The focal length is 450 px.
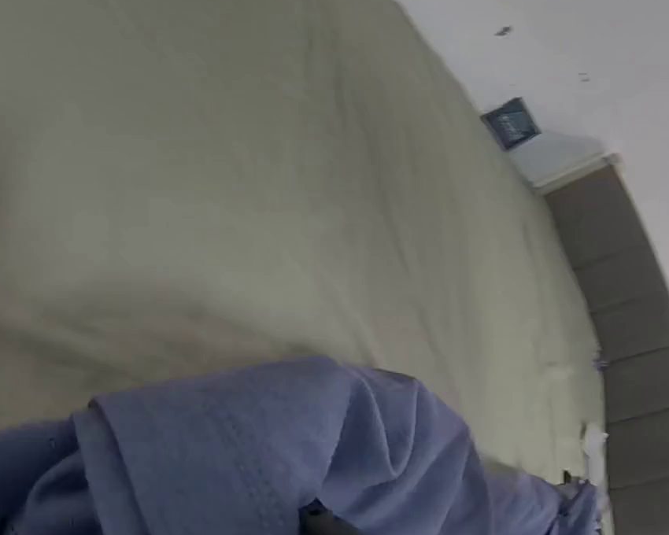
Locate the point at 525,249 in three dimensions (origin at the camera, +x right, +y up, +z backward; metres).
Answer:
(0.374, 0.039, -0.833)

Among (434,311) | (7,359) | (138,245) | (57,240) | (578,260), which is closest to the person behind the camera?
(7,359)

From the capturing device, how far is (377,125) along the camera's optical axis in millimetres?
409

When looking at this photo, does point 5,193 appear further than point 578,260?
No

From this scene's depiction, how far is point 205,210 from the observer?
19.1 centimetres

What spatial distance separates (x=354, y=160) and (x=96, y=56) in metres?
0.205

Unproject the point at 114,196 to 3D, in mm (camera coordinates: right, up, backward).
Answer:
(-82, 28, -153)

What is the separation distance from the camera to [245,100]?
0.809 ft

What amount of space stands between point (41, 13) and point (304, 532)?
218mm

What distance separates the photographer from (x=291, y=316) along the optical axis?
0.697ft

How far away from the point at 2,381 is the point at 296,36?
1.116 feet

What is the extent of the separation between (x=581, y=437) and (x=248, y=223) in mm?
900

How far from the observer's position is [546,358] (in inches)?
27.13

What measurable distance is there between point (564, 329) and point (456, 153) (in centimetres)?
51.0

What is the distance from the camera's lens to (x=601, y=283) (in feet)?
3.846

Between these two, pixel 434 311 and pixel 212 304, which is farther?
pixel 434 311

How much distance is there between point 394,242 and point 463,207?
25.2cm

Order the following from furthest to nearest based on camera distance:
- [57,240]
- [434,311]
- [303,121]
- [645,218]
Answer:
[645,218]
[434,311]
[303,121]
[57,240]

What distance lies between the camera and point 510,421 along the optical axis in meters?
0.451

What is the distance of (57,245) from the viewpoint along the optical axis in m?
0.128

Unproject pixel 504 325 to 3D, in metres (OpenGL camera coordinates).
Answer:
(0.214, -0.069, -0.535)

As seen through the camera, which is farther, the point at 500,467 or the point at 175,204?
the point at 500,467

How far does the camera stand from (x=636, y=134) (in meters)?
1.306
